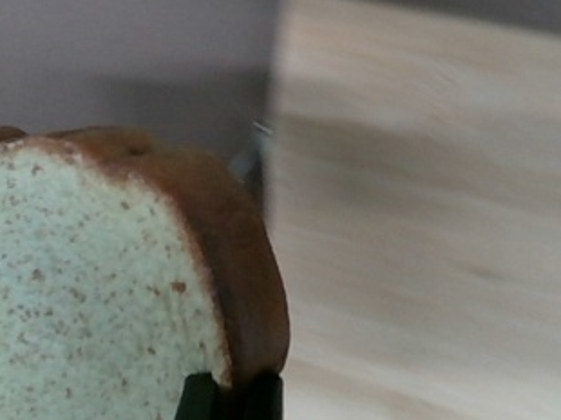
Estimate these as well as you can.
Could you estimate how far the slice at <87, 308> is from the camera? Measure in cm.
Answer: It's about 17.9 cm away.
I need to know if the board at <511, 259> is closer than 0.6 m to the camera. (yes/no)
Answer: Yes.
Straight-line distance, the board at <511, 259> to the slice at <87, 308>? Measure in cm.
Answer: Approximately 19.8 cm.
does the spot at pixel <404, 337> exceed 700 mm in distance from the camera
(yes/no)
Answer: No.
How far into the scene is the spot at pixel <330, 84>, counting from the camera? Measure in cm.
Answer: 30.3 cm, roughly.
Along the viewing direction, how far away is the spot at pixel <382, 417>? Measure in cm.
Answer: Somewhere near 36.7 cm.
